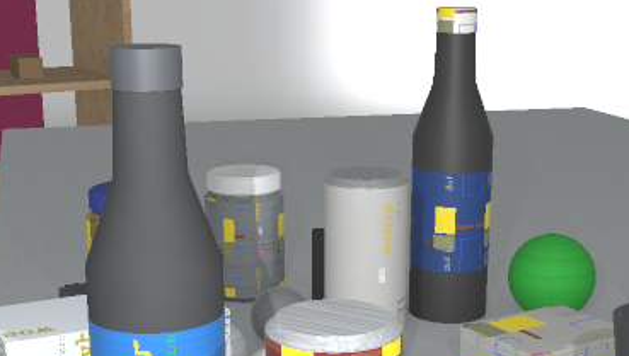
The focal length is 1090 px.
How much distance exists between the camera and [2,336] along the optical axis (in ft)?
1.805

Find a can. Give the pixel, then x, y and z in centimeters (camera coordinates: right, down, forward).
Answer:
[367, 237], at (3.3, 3.7, 67.7)

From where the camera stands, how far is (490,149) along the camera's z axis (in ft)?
2.642

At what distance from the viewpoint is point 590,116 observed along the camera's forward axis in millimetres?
1891

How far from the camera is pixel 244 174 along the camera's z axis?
0.857 metres
